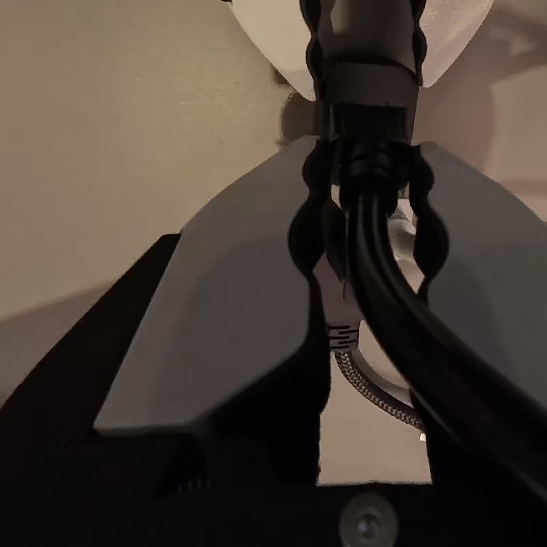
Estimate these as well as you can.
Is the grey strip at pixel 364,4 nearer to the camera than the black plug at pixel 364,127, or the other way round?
The black plug.
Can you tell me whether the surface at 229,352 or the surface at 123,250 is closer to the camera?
The surface at 229,352.
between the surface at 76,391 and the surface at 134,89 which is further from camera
The surface at 134,89.
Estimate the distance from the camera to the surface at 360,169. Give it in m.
Approximately 0.117 m.
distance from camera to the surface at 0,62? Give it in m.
Approximately 0.212 m.
